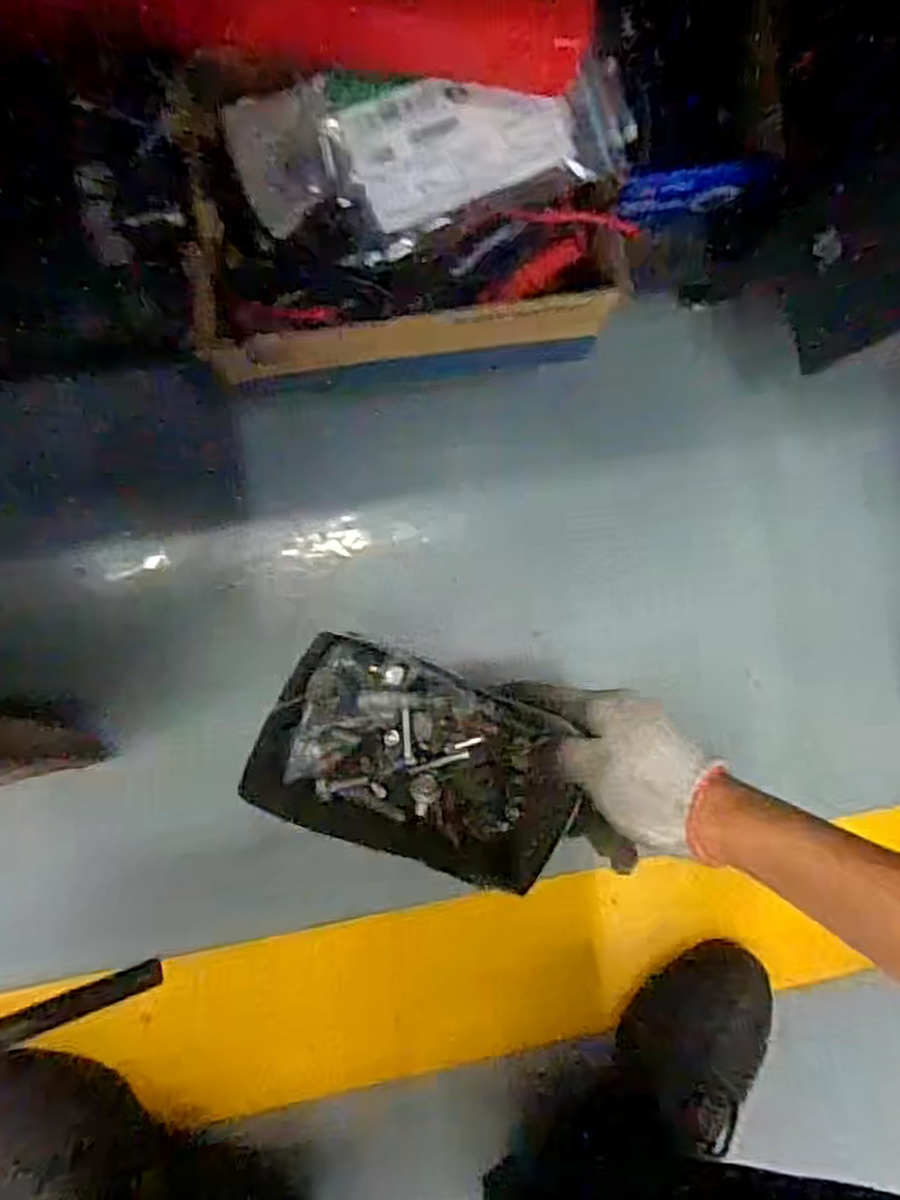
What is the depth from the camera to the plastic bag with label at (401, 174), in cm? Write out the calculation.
Edges: (232, 163), (633, 137)
Physical span across the line of sight ~ 24.1 cm
Span in the image = sqrt((633 - 232)**2 + (163 - 137)**2) = 402 px
Focal length ~ 750 px
Distance = focal length * physical span / span in the image = 750 * 24.1 / 402 = 45.0 cm
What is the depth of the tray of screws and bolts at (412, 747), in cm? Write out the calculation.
Edges: (270, 711), (578, 815)
Physical span across the line of sight ~ 23.6 cm
Span in the image = sqrt((578 - 270)**2 + (815 - 711)**2) = 325 px
Distance = focal length * physical span / span in the image = 750 * 23.6 / 325 = 54.5 cm
